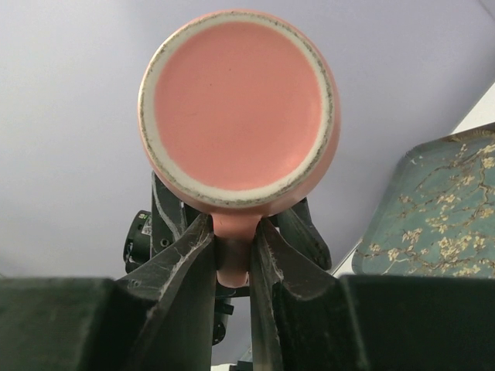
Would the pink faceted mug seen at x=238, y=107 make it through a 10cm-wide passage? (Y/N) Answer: Y.
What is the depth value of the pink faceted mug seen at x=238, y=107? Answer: 0.093m.
